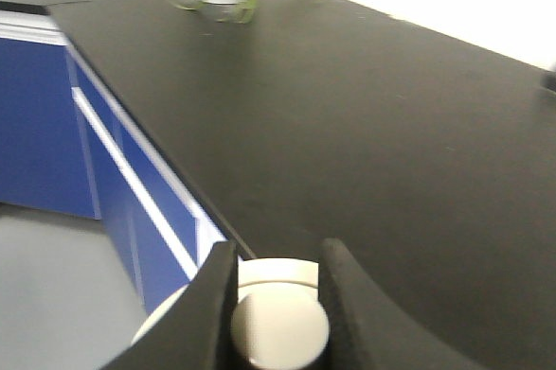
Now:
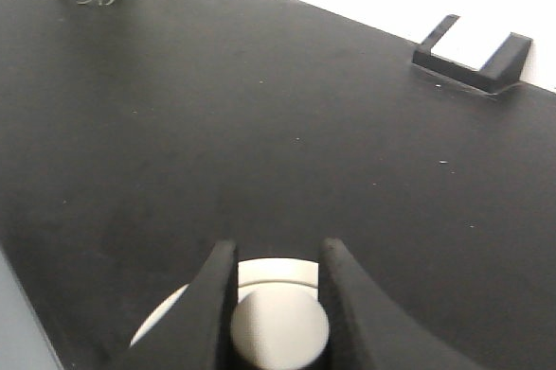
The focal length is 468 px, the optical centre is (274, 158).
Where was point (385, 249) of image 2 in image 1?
[553, 248]
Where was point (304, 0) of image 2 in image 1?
[420, 24]
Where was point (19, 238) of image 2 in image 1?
[229, 210]
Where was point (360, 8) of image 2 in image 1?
[481, 33]
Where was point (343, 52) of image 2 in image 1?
[470, 73]
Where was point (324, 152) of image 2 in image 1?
[474, 161]
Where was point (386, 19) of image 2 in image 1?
[509, 45]
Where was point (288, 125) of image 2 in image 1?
[433, 135]
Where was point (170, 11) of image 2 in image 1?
[298, 30]
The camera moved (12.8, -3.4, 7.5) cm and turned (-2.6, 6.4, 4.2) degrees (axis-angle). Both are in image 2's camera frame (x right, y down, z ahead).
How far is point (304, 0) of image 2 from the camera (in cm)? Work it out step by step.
In image 1: (420, 24)
Lens distortion: small
Without the rotation = (420, 24) rotated by (2.6, -6.4, -4.2) degrees = (355, -4)
Parallax in x = 355 − 304 = 51 px
Pixels from centre = 355 − 274 = 81 px
Depth = (focal length × move right − pixels from centre × move ahead) / parallax = (468 × 12.8 − 81 × 7.5) / 51 = (5990.4 − 607.5) / 51 = 5382.9 / 51 = 105.5 cm
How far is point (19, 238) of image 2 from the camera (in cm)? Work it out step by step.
In image 1: (229, 210)
Lens distortion: small
Without the rotation = (229, 210) rotated by (2.6, -6.4, -4.2) degrees = (179, 194)
Parallax in x = 179 − 19 = 160 px
Pixels from centre = 179 − 274 = -95 px
Depth = (focal length × move right − pixels from centre × move ahead) / parallax = (468 × 12.8 − (-95) × 7.5) / 160 = (5990.4 − (-712.5)) / 160 = 6702.9 / 160 = 41.9 cm
